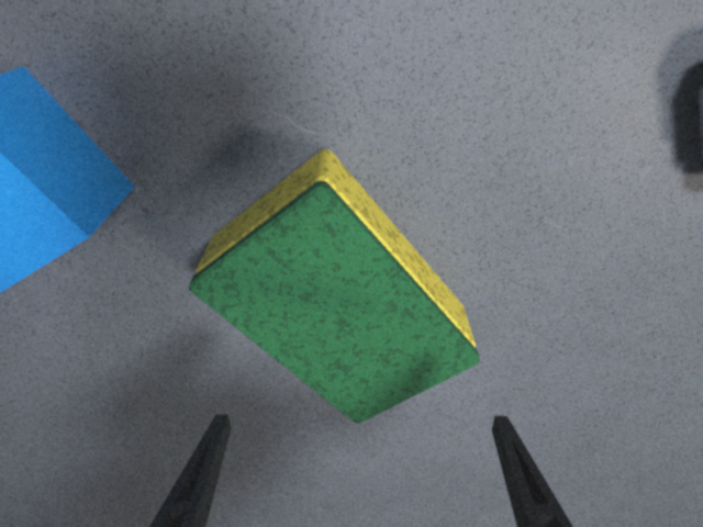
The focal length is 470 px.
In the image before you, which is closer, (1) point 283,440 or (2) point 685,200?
(2) point 685,200

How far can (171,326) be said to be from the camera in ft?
0.644

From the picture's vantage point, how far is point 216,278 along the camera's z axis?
143 mm

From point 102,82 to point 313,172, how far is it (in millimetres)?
70

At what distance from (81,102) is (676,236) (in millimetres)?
208

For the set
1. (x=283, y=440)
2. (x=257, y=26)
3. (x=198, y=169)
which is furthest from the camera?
(x=283, y=440)

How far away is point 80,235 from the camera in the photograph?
13.2 centimetres

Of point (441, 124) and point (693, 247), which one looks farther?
point (693, 247)

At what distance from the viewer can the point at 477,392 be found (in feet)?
0.719

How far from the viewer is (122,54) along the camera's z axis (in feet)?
0.449

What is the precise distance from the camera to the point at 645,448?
243 mm

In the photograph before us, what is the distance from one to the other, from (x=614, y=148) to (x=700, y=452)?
0.192 metres

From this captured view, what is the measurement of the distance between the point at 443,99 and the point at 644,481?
248 millimetres

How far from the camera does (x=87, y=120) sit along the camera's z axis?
0.148m

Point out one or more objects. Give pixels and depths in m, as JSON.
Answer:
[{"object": "sponge", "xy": [336, 292], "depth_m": 0.146}]

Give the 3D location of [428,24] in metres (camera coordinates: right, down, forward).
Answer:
(0.022, -0.068, 0.132)

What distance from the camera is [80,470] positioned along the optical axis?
10.02 inches

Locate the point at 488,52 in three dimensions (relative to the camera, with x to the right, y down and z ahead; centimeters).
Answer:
(4.0, -6.2, 13.6)
